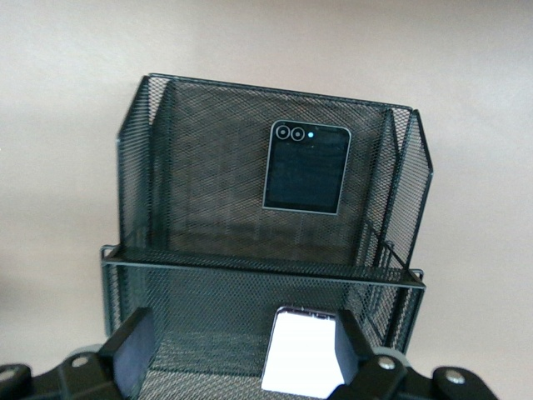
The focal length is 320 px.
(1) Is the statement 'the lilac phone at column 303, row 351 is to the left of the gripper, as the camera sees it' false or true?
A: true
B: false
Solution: B: false
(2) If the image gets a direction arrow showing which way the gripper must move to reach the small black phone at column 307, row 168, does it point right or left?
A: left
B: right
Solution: B: right
